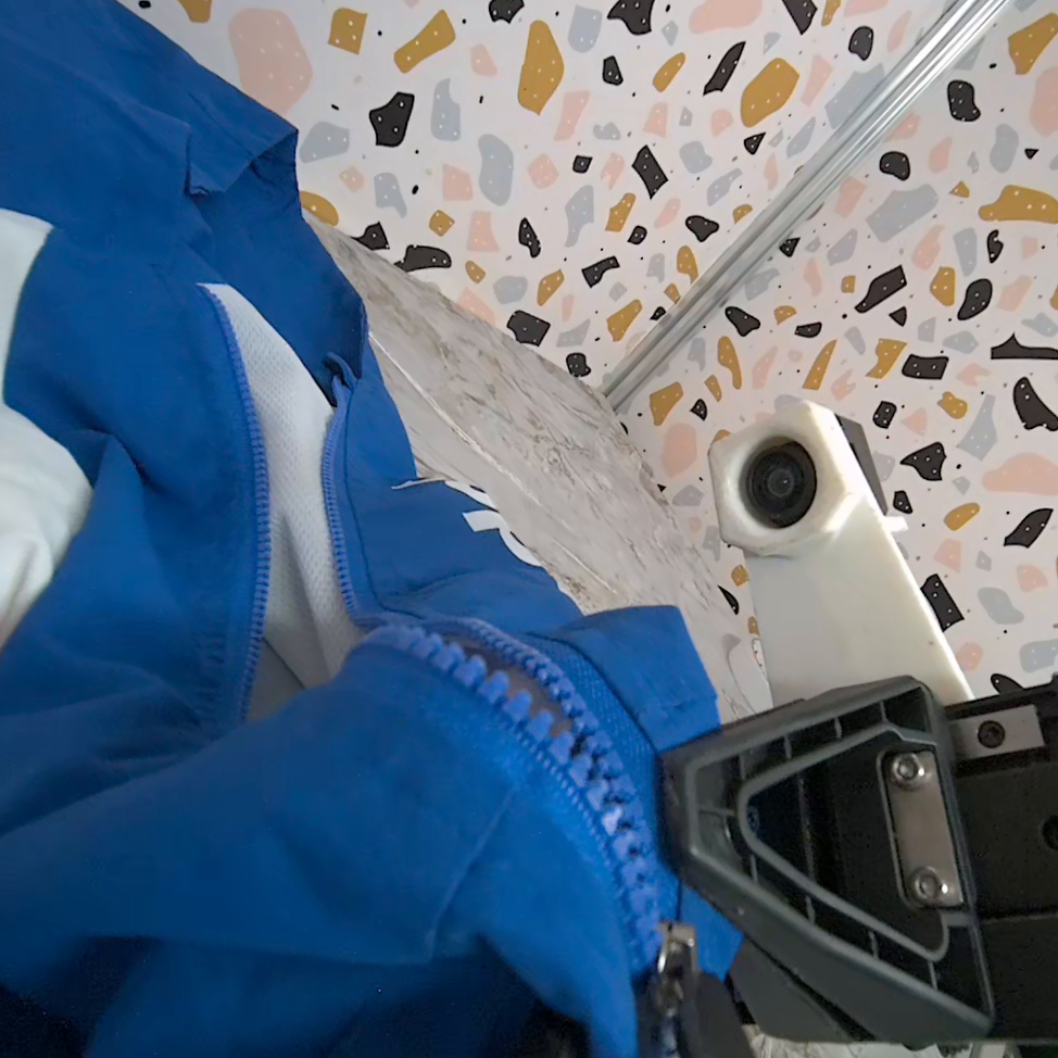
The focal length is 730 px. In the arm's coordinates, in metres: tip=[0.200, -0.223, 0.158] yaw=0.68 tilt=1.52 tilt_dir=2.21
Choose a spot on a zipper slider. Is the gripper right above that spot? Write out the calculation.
Zipper slider: pixel (668, 986)
Where the gripper would land: (624, 1031)
Offset right in the picture ≈ -0.002 m
Offset up in the picture ≈ 0.000 m
Picture right, in the arm's axes = (cos(yaw), sin(yaw)) = (cos(0.68), sin(0.68)) = (0.778, 0.629)
Picture up, in the arm's axes = (-sin(yaw), cos(yaw)) = (-0.629, 0.778)
Move = offset right × picture right + offset up × picture up = -0.002 × (0.778, 0.629) + 0.000 × (-0.629, 0.778) = (-0.002, -0.001) m
Target = tip + move = (0.200, -0.223) + (-0.002, -0.001) = (0.198, -0.224) m
Distance to move = √((-0.002)² + (-0.001)²) = 0.002 m
Lined up (within 0.02 m)? 0.002 < 0.02, so yes
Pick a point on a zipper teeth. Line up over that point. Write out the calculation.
Zipper teeth: pixel (574, 746)
Where the gripper would land: (624, 1031)
Offset right in the picture ≈ -0.025 m
Offset up in the picture ≈ 0.018 m
Picture right, in the arm's axes = (cos(yaw), sin(yaw)) = (cos(0.68), sin(0.68)) = (0.778, 0.629)
Picture up, in the arm's axes = (-sin(yaw), cos(yaw)) = (-0.629, 0.778)
Move = offset right × picture right + offset up × picture up = -0.025 × (0.778, 0.629) + 0.018 × (-0.629, 0.778) = (-0.031, -0.002) m
Target = tip + move = (0.200, -0.223) + (-0.031, -0.002) = (0.169, -0.225) m
Distance to move = √((-0.031)² + (-0.002)²) = 0.031 m
Already lined up (within 0.02 m)? 0.031 ≥ 0.02, so no
